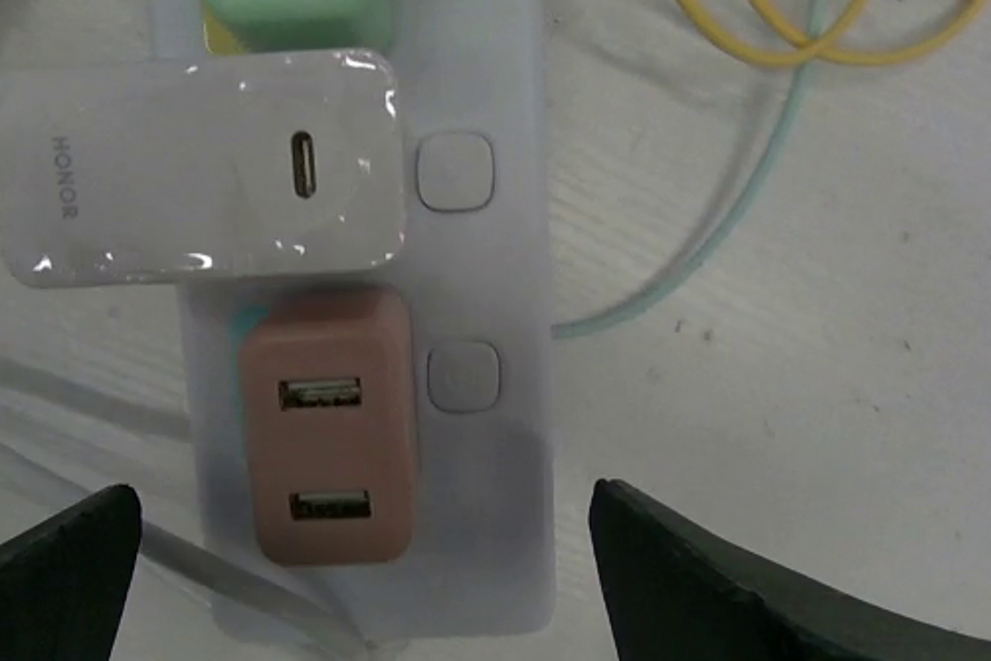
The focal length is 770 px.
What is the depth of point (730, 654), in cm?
8.9
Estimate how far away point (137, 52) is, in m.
0.18
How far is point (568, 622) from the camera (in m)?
0.21
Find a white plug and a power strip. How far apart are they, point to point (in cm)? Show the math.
White plug: at (222, 167), depth ≈ 10.1 cm
Power strip: at (471, 274), depth ≈ 15.8 cm
Difference in the image plane ≈ 3.8 cm
Depth difference = 15.8 - 10.1 = 5.7 cm
Total distance = √(difference in the image plane² + depth difference²) = √(3.8² + 5.7²) = 6.9 cm
